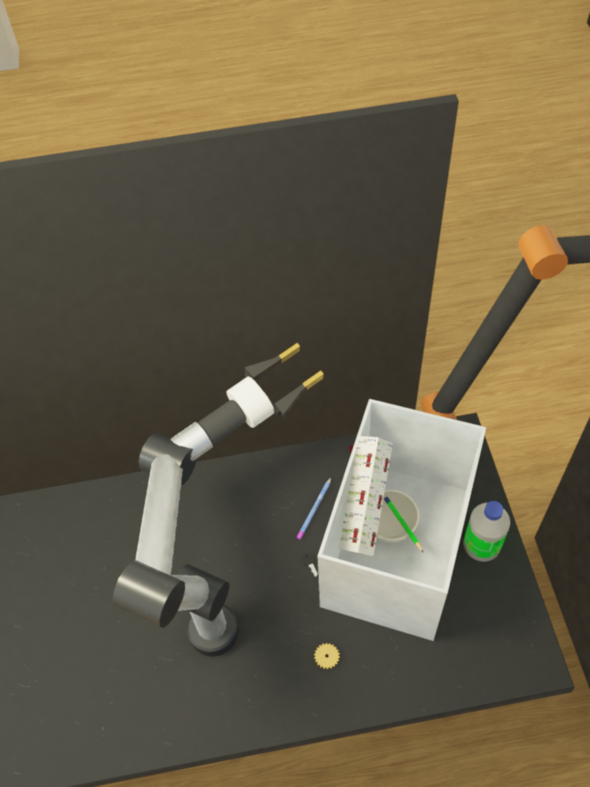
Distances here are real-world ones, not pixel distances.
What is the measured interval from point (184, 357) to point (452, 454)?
0.73m

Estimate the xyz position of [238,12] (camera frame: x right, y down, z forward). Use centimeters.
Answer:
(-24.9, -168.2, 376.3)

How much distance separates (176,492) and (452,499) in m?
0.56

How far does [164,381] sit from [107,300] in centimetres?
32.1

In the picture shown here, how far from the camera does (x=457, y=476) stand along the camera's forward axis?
5.125 feet

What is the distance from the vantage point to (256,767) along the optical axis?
6.636ft

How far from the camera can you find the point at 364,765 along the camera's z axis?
2016 millimetres

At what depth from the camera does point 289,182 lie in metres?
1.59

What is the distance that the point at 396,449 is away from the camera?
5.100ft

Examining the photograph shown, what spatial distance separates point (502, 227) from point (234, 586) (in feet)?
6.28

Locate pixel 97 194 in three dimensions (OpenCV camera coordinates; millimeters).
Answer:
(-356, -357, 1534)

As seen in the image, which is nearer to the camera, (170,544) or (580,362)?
(170,544)

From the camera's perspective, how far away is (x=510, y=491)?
7.876 ft

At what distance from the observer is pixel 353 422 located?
2.33 metres

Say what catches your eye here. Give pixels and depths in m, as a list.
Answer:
- box (366, 496): 1.374 m
- pencil (402, 523): 1.513 m

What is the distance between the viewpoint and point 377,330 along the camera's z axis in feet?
6.59

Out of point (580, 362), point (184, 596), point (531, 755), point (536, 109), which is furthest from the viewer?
point (536, 109)

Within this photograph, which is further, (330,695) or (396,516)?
(396,516)
